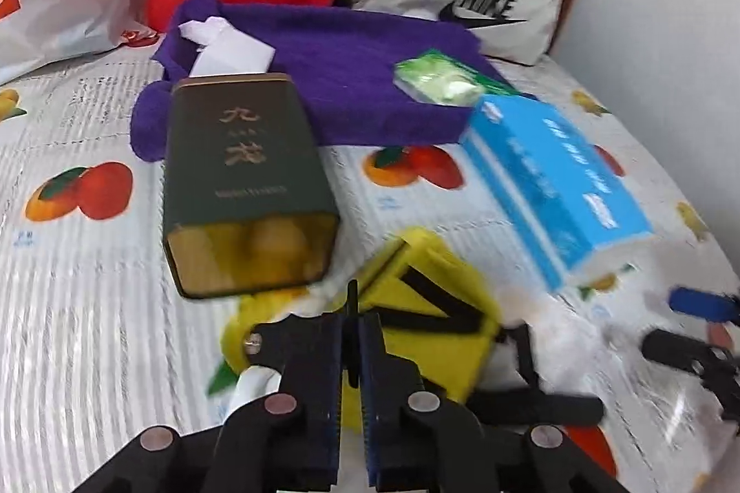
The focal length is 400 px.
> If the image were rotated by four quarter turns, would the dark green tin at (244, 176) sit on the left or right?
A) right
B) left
B)
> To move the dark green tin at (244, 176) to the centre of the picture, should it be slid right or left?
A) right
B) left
A)
